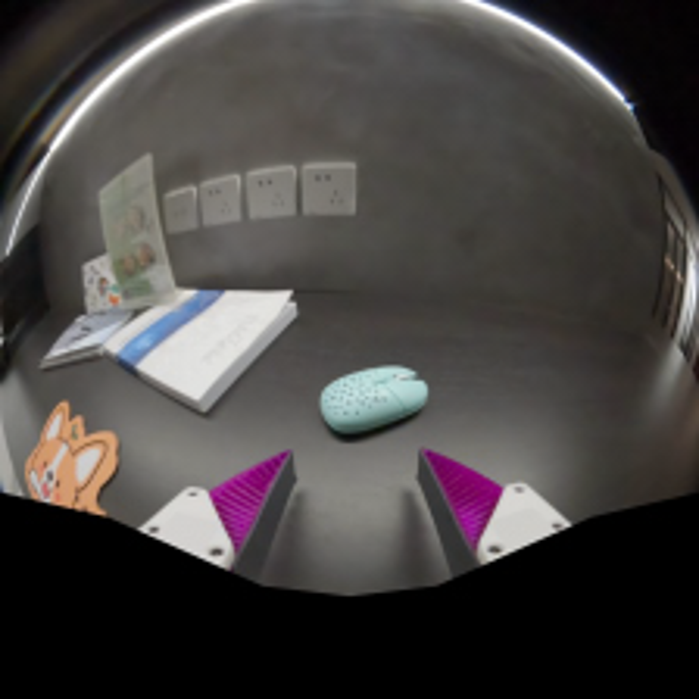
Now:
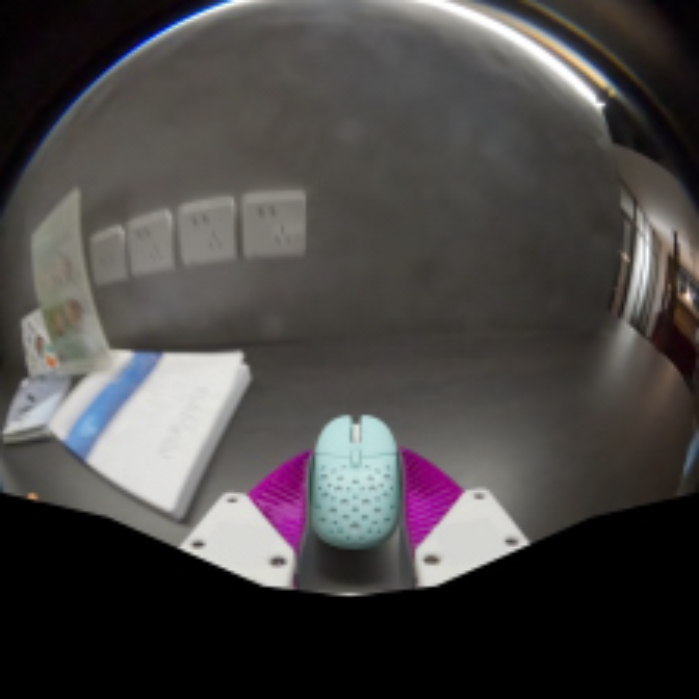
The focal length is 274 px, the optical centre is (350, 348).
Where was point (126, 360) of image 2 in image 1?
[190, 296]
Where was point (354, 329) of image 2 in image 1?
[398, 287]
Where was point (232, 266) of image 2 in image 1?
[292, 222]
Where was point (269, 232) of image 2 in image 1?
[325, 195]
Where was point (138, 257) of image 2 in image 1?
[209, 211]
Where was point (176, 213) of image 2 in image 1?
[244, 176]
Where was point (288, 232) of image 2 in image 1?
[341, 196]
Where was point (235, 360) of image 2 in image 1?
[285, 297]
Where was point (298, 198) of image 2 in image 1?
[349, 168]
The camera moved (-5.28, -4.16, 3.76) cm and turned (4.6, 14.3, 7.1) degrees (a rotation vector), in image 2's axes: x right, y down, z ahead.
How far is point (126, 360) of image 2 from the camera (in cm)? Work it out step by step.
Same point in image 1: (190, 296)
Lens distortion: too large to triangulate
Estimated depth ≈ 32.4 cm
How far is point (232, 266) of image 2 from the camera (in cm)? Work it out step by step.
Same point in image 1: (292, 222)
Lens distortion: too large to triangulate
Estimated depth ≈ 36.4 cm
